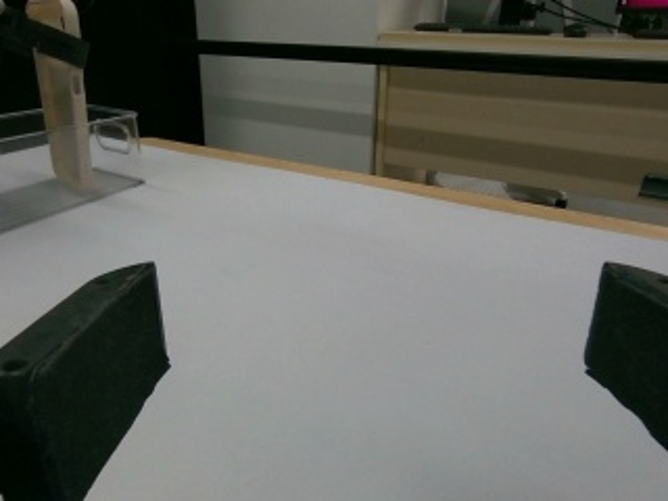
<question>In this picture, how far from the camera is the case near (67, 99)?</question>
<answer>~43.2cm.</answer>
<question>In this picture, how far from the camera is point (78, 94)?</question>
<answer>~43.1cm.</answer>
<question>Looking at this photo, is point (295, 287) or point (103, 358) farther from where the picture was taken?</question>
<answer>Point (295, 287).</answer>
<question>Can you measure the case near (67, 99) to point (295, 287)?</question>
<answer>~31.3cm.</answer>
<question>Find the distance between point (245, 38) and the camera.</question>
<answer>~157.0cm.</answer>
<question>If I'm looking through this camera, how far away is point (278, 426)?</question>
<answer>~20.2cm.</answer>
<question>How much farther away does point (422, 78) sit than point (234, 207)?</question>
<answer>~101.1cm.</answer>
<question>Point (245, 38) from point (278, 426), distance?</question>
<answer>~161.8cm.</answer>
